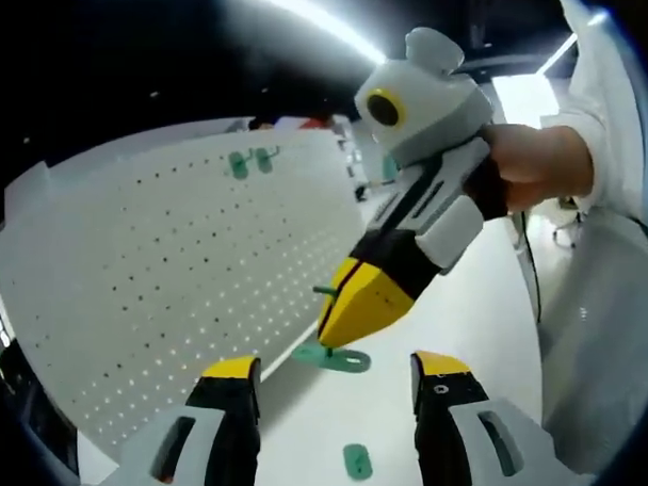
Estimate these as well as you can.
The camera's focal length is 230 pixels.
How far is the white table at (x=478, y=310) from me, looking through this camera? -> 28.4 cm
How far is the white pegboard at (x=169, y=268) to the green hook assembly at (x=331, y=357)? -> 23.3 cm
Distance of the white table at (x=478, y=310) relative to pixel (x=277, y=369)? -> 33.7 cm
